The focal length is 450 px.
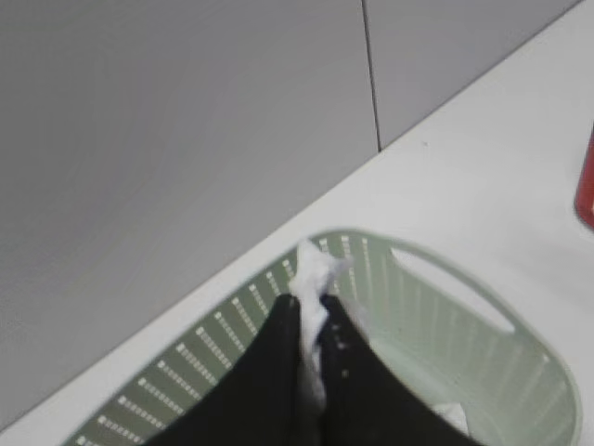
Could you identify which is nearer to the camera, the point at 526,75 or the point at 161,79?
the point at 161,79

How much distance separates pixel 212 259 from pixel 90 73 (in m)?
0.167

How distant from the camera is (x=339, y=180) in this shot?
1.319 ft

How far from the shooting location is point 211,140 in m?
0.290

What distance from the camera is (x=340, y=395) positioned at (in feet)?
0.244

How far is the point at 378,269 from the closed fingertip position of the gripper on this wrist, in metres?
0.131

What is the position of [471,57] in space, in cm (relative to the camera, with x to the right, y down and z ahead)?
(16.1, -14.4, 43.2)

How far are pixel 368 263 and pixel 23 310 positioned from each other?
20.4cm

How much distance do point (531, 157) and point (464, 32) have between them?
12.9 cm

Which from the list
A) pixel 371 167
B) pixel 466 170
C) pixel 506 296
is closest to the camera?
pixel 506 296

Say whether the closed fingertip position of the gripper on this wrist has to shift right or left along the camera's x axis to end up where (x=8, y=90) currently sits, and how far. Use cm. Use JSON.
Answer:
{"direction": "left", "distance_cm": 13.1}

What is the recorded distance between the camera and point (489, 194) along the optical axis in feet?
1.134

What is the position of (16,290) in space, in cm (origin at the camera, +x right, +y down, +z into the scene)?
(-16.1, 4.6, 26.1)

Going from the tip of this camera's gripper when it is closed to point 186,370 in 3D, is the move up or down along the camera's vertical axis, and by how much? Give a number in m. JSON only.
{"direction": "down", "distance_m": 0.051}

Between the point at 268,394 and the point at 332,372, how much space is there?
0.014m

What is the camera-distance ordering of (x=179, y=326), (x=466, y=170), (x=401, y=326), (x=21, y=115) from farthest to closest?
(x=466, y=170), (x=179, y=326), (x=401, y=326), (x=21, y=115)

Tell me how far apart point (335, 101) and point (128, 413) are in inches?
9.72

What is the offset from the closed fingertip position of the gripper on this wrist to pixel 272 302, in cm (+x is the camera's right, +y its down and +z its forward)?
(-1.8, 1.9, 13.5)

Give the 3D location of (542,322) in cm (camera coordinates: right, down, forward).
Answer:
(14.3, 6.7, 27.1)

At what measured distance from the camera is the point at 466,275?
299 millimetres

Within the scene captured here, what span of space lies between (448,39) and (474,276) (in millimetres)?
215

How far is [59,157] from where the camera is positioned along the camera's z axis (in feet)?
0.768

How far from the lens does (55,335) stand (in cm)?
29.7

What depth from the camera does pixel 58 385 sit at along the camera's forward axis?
310 millimetres

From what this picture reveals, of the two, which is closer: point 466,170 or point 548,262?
point 548,262

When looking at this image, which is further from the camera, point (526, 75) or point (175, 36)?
point (526, 75)

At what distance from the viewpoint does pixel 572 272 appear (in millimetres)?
289
